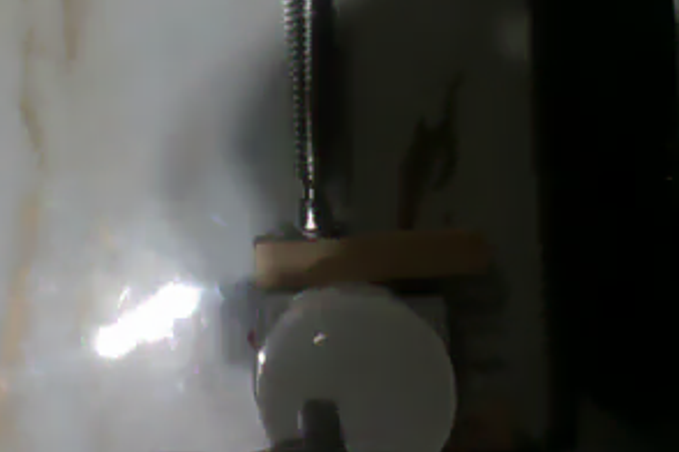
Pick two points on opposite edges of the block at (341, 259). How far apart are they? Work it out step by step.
Actual size ≈ 7.7 cm
Edges: (256, 265), (493, 251)
Size in the image = √((493 - 256)² + (265 - 251)²) = 237 px
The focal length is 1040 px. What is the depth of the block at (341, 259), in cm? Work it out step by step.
Depth = focal length · actual size / size in the image = 1040 · 7.7 / 237 = 33.8 cm
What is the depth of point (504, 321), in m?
0.354
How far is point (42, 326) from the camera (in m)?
0.349
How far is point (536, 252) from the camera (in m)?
0.355
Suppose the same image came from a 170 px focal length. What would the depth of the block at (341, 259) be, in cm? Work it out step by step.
Depth = focal length · actual size / size in the image = 170 · 7.7 / 237 = 5.5 cm
